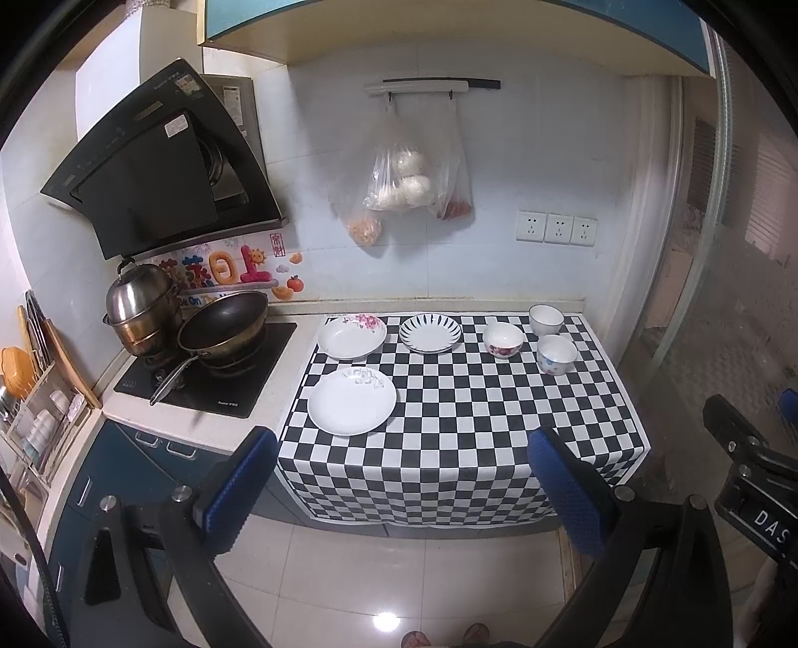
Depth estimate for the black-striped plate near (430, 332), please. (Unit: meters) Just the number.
0.910
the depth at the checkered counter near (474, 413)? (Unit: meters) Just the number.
0.667
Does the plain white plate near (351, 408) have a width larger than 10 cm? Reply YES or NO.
YES
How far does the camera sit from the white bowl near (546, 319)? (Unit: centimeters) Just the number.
92.1
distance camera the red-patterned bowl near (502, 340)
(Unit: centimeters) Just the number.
84.6
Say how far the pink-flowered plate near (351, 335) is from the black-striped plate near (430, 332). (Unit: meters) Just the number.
0.237
